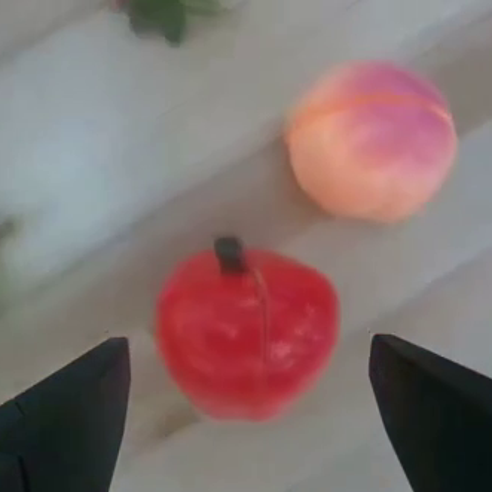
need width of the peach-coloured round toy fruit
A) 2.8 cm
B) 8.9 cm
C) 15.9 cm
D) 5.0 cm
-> D) 5.0 cm
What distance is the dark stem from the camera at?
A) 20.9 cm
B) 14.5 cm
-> B) 14.5 cm
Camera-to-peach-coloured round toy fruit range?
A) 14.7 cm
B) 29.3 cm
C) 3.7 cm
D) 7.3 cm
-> A) 14.7 cm
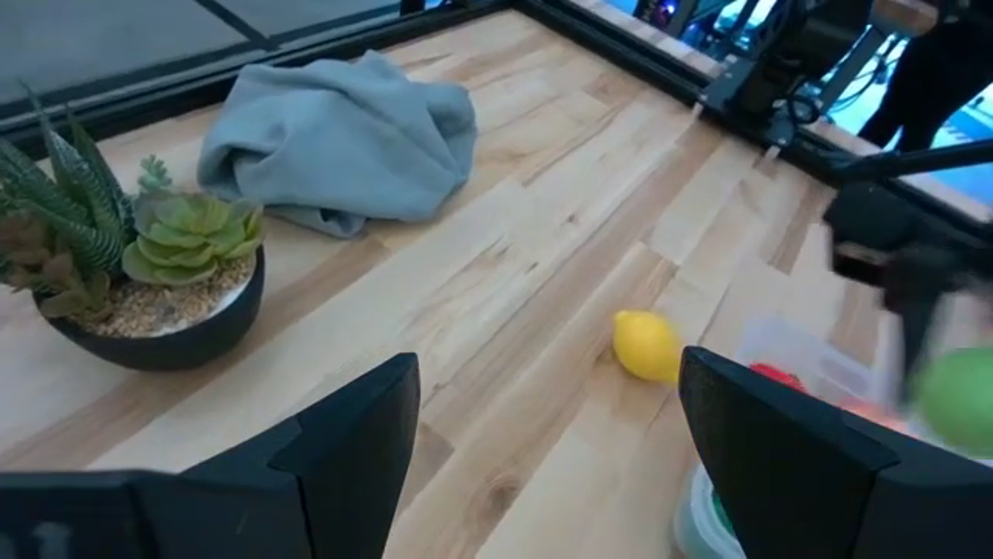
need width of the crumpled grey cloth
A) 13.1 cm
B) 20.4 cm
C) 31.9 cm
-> B) 20.4 cm
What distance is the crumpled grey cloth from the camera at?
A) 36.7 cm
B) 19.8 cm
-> A) 36.7 cm
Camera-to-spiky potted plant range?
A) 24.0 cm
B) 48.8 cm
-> A) 24.0 cm
